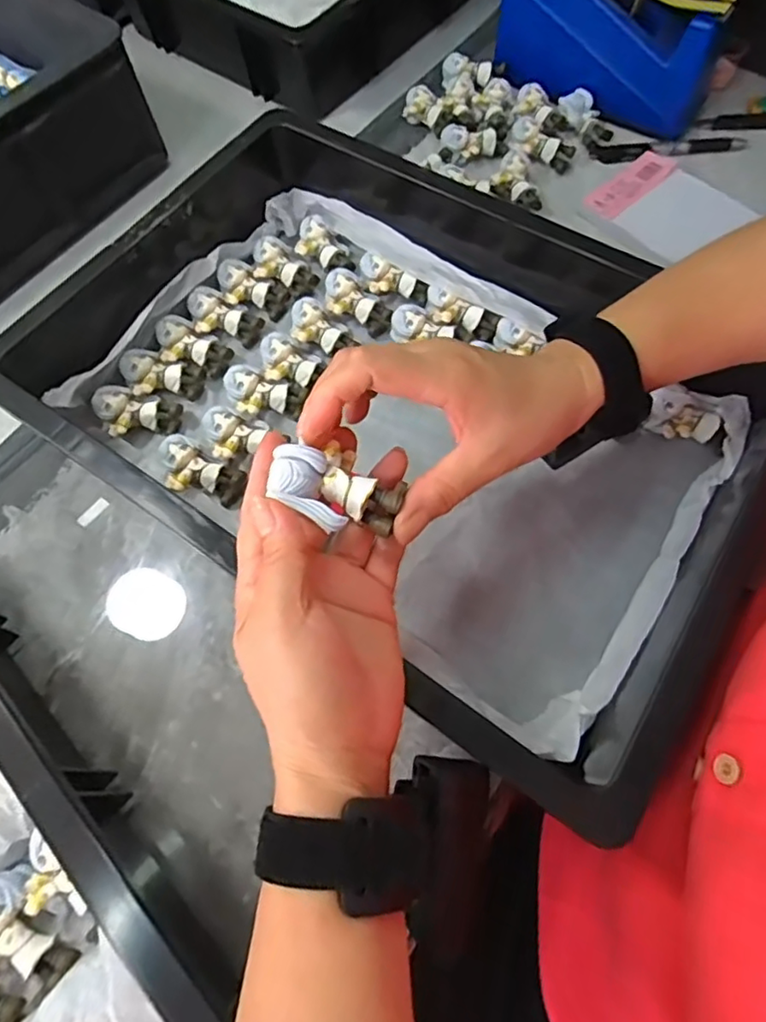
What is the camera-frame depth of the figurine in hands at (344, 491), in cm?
27.2
